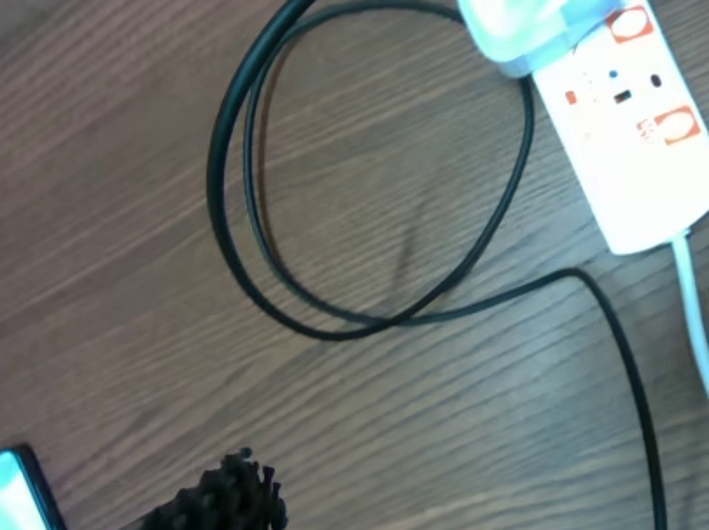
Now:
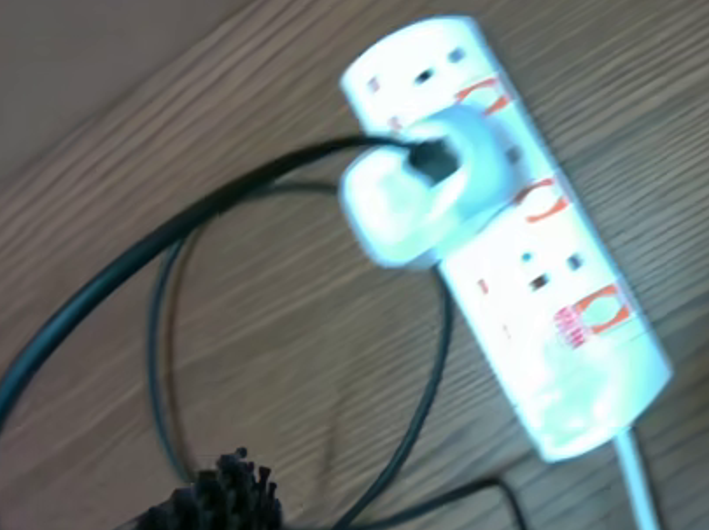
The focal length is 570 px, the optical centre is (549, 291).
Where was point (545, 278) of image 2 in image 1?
[628, 93]
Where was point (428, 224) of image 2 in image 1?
[537, 22]
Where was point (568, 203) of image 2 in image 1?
[654, 28]
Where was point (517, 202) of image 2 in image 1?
[608, 23]
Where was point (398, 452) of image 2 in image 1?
[473, 250]
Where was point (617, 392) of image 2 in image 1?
[682, 198]
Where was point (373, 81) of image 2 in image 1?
out of view
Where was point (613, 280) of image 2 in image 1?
[688, 101]
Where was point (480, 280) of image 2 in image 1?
[568, 92]
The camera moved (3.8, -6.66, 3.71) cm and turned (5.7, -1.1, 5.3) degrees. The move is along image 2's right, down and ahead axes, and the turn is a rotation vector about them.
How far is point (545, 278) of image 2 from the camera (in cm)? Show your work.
Match in image 1: (628, 93)
Lens distortion: small
Corrected for the turn = (628, 93) rotated by (-5.7, 1.1, -5.3) degrees = (621, 147)
Disparity in y = 147 − 278 = -131 px
Pixels from centre = 147 − 291 = -144 px
Depth = (focal length × move down − pixels from centre × move ahead) / disparity = (570 × (-6.66) − (-144) × 3.71) / (-131) = (-3796.2 − (-534.24)) / (-131) = -3261.96 / (-131) = 24.9 cm
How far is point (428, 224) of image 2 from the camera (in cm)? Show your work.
Match in image 1: (537, 22)
Lens distortion: small
Corrected for the turn = (537, 22) rotated by (-5.7, 1.1, -5.3) degrees = (527, 90)
Disparity in y = 90 − 224 = -134 px
Pixels from centre = 90 − 291 = -201 px
Depth = (focal length × move down − pixels from centre × move ahead) / disparity = (570 × (-6.66) − (-201) × 3.71) / (-134) = (-3796.2 − (-745.71)) / (-134) = -3050.49 / (-134) = 22.8 cm
